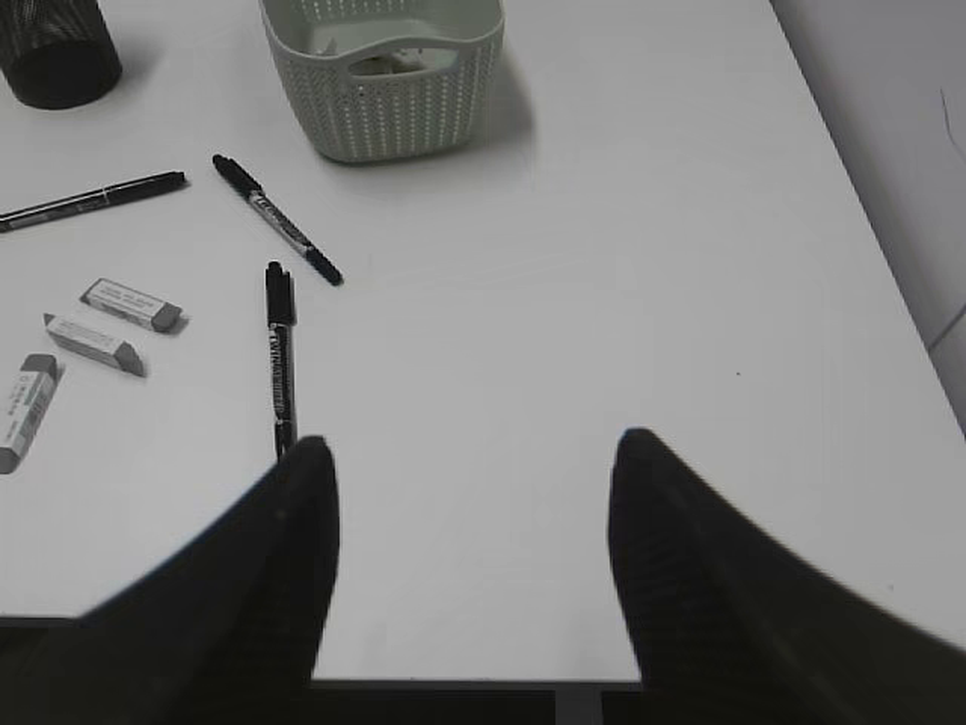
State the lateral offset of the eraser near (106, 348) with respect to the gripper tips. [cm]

left 19.3

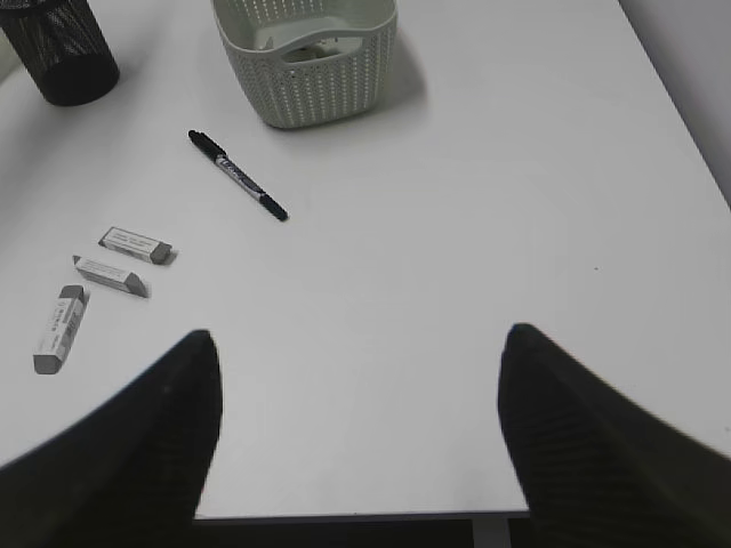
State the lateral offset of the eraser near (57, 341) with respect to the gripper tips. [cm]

left 20.3

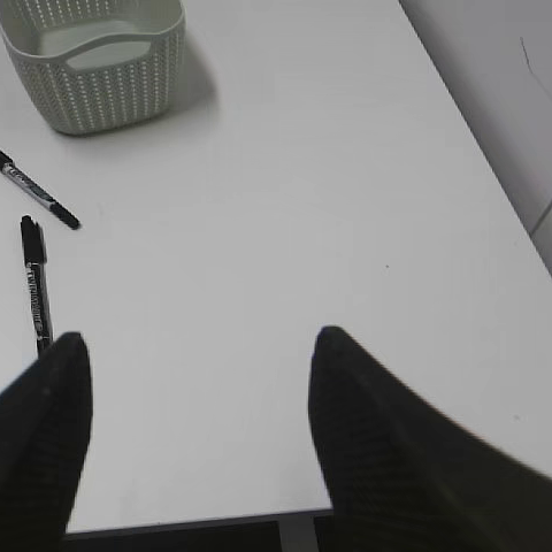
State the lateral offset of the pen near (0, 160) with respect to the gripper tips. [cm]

left 16.6

